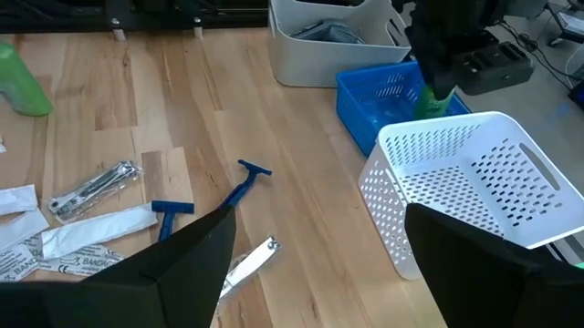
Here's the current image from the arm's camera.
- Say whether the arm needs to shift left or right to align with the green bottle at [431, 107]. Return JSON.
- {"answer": "right"}
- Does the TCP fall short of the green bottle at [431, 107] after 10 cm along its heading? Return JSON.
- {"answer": true}
